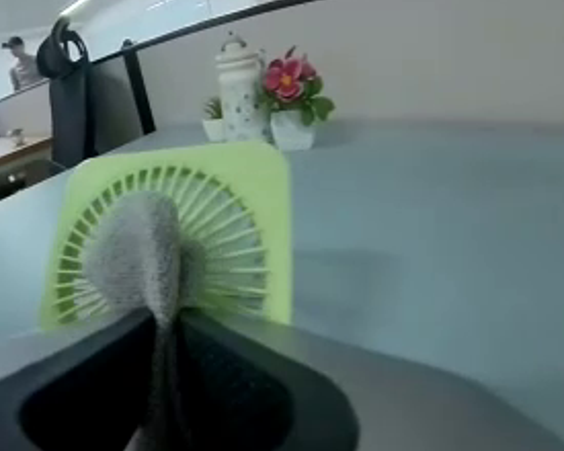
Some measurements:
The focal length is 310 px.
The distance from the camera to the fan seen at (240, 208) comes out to 0.14 metres.
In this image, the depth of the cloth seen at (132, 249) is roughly 0.11 metres.
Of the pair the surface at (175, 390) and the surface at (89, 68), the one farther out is the surface at (89, 68).
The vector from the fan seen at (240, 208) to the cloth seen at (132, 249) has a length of 0.05 metres.
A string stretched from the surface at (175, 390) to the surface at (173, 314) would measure 0.03 metres.
